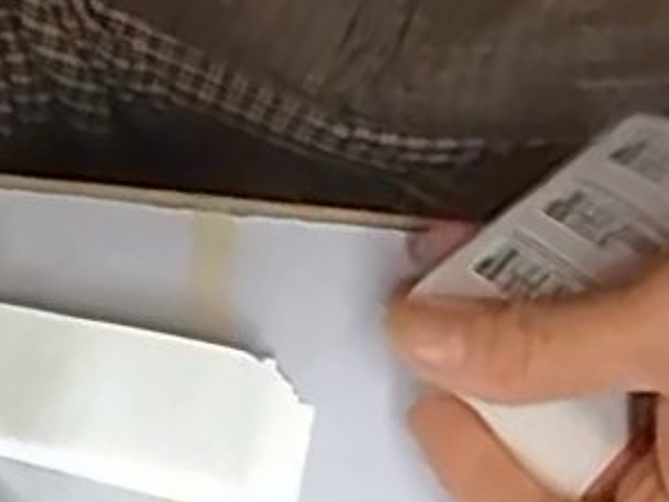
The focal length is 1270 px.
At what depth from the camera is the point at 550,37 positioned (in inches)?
15.89

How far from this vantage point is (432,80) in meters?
0.407

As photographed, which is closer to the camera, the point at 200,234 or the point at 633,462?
the point at 633,462

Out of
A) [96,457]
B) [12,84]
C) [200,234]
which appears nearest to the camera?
[96,457]

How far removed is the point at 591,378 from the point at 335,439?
8.3 cm

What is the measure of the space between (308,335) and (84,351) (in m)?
0.059

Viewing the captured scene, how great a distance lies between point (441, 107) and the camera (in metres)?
0.410

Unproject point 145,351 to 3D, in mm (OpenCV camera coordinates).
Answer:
(-44, 23, 294)

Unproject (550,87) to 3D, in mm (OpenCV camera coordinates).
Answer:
(64, -50, 407)

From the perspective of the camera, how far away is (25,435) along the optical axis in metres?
0.286

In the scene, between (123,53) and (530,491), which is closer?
(530,491)

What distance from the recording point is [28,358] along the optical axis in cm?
28.9

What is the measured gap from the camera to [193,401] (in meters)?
0.294

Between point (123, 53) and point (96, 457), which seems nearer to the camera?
point (96, 457)

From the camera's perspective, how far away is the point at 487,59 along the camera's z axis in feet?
1.324

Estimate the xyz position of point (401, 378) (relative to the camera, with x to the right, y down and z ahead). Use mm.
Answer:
(15, 31, 322)

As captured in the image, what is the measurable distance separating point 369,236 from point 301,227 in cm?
1.7

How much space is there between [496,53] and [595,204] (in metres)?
0.112

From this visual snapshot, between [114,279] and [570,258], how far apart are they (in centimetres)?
10.9

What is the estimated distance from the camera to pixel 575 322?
253 millimetres

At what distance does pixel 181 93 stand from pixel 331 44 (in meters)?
0.053

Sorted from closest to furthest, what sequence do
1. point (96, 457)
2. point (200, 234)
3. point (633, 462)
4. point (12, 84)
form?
point (633, 462) < point (96, 457) < point (200, 234) < point (12, 84)

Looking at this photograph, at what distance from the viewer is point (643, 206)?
0.308m
